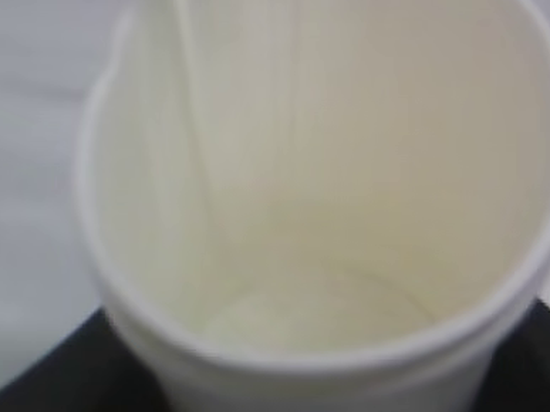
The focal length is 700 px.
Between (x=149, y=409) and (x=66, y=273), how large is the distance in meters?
0.152

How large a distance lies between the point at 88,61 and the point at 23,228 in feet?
0.316

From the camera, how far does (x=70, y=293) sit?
0.780 ft

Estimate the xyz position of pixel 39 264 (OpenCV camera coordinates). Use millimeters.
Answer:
(-79, 19, 245)

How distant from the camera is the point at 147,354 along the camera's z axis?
0.318 ft

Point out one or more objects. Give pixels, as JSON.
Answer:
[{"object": "cup", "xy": [324, 171]}]

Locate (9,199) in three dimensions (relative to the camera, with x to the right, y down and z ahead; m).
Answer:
(-0.097, -0.003, 0.264)

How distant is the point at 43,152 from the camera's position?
28.0 cm

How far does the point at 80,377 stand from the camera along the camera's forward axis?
0.086m

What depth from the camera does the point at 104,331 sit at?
9.7cm

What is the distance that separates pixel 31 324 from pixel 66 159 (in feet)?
0.241

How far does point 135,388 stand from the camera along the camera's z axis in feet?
0.309

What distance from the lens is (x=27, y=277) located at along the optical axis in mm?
242

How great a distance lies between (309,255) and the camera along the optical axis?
15.5 cm
